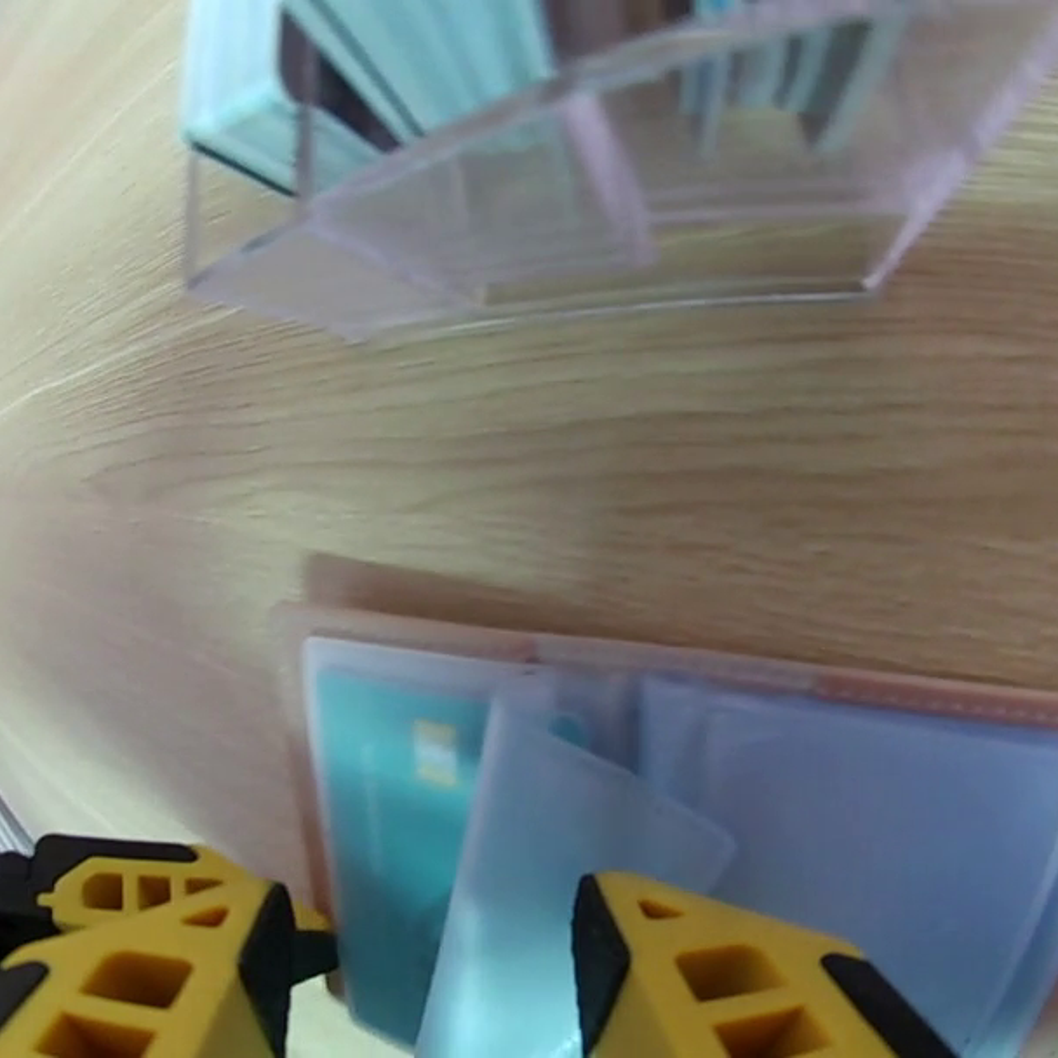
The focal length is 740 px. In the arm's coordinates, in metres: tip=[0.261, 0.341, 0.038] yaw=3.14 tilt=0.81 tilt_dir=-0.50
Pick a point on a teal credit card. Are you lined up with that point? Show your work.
Teal credit card: at (397, 747)
Spot straight below the gripper: (520, 858)
Gap right in the picture ≈ -0.029 m
Gap up in the picture ≈ 0.011 m
Picture right, in the arm's axes = (cos(yaw), sin(yaw)) = (cos(3.14), sin(3.14)) = (-1.000, 0.002)
Picture up, in the arm's axes = (-sin(yaw), cos(yaw)) = (-0.002, -1.000)
Move = gap right * picture right + gap up * picture up = -0.029 * (-1.000, 0.002) + 0.011 * (-0.002, -1.000) = (0.029, -0.011) m
Target = tip + move = (0.261, 0.341) + (0.029, -0.011) = (0.290, 0.330) m
Length of the move = sqrt(0.029^2 + (-0.011)^2) = 0.031 m
Lined up (within 0.02 m)? 0.031 >= 0.02, so no
